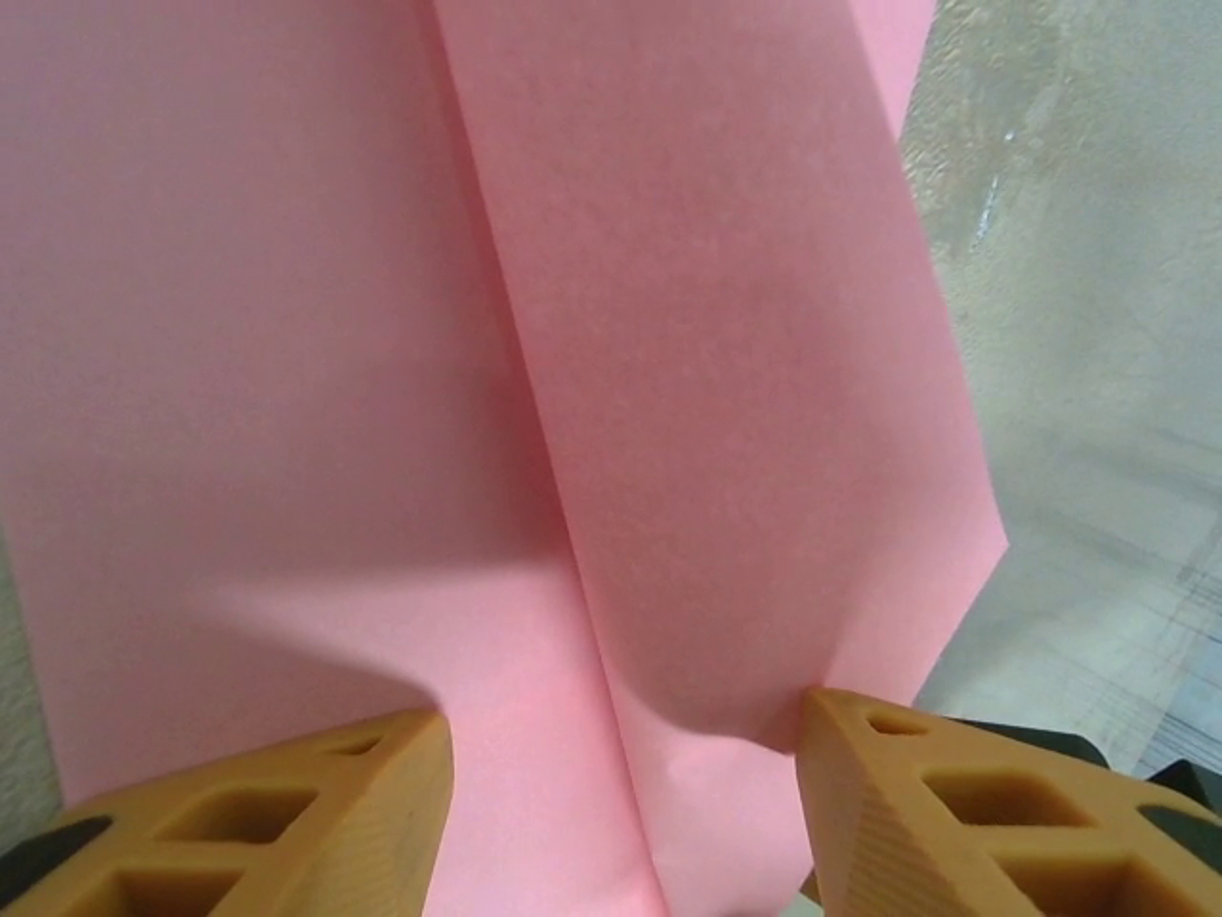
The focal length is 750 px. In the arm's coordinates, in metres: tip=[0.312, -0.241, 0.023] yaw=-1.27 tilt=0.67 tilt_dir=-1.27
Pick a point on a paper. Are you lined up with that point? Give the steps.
Paper: at (289, 383)
Where the gripper would land, going straight down: (589, 706)
Error right in the picture ~ -0.028 m
Error up in the picture ~ 0.048 m
Picture right, in the arm's axes = (cos(yaw), sin(yaw)) = (cos(-1.27), sin(-1.27)) = (0.296, -0.955)
Picture up, in the arm's axes = (-sin(yaw), cos(yaw)) = (0.955, 0.296)
Move = error right * picture right + error up * picture up = -0.028 * (0.296, -0.955) + 0.048 * (0.955, 0.296) = (0.038, 0.041) m
New position = tip + move = (0.312, -0.241) + (0.038, 0.041) = (0.350, -0.200) m
Length of the move = sqrt(0.038**2 + 0.041**2) = 0.056 m
Lined up (within 0.02 m)? 0.056 >= 0.02, so no
